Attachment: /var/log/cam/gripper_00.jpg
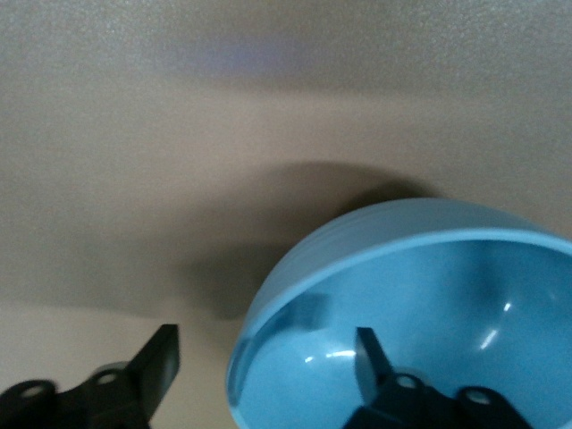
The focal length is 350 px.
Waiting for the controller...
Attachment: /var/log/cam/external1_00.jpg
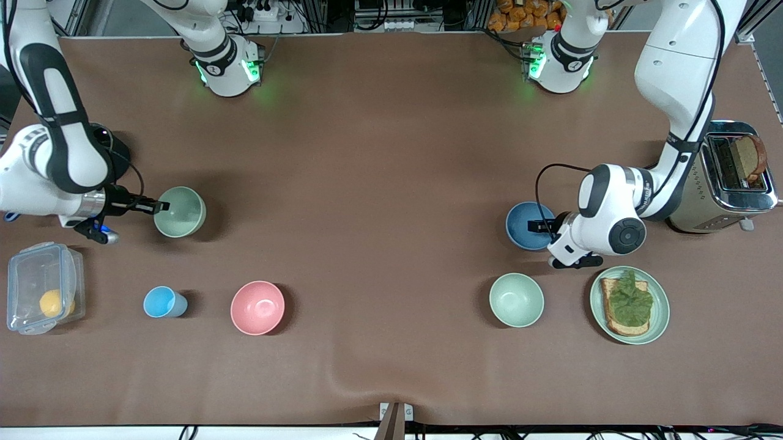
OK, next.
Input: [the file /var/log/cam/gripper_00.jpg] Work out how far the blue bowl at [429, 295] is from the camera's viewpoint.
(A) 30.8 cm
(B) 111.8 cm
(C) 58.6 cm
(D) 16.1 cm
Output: D
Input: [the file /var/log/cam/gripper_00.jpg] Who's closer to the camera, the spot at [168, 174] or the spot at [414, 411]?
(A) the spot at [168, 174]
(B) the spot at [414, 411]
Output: B
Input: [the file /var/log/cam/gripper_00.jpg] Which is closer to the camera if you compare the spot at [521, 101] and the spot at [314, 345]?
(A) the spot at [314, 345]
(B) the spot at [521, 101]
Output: B
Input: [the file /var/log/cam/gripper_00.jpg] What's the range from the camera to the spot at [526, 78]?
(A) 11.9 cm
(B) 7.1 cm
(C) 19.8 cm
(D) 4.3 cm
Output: A
